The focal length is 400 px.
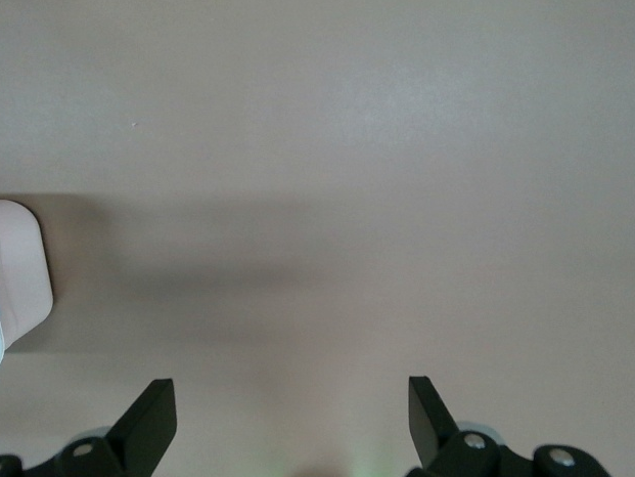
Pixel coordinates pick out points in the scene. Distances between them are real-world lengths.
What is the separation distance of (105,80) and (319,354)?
50.2cm

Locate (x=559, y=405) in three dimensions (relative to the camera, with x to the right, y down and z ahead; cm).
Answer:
(38.1, 26.3, 61.3)

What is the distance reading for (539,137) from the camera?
20.81 inches

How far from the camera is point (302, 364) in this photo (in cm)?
62.2

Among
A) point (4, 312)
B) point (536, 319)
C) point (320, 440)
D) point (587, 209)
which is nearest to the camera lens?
point (4, 312)

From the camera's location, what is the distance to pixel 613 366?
23.40 inches

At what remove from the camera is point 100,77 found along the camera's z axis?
54.3 cm

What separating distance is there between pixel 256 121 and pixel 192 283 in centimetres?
25.8

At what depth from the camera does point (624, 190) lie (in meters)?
0.538

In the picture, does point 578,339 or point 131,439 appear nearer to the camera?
point 131,439

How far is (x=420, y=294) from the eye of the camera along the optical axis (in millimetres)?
586

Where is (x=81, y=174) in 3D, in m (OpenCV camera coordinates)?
(-0.345, -0.093, 0.575)

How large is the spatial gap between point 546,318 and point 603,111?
297 millimetres

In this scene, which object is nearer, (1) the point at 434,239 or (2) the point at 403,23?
(2) the point at 403,23

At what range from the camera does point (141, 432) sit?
125mm

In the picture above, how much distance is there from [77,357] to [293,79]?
557 millimetres

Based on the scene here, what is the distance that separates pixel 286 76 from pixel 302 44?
0.044 metres

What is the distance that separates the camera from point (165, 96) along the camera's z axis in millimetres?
544

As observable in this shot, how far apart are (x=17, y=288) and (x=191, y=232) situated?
0.236 meters

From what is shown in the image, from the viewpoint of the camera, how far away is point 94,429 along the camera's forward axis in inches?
26.35

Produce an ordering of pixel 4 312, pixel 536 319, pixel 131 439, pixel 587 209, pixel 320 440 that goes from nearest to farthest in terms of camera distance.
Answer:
pixel 131 439 < pixel 4 312 < pixel 587 209 < pixel 536 319 < pixel 320 440

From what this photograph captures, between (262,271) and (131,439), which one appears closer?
(131,439)

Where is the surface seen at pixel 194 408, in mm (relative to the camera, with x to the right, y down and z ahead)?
(-203, 282, 650)
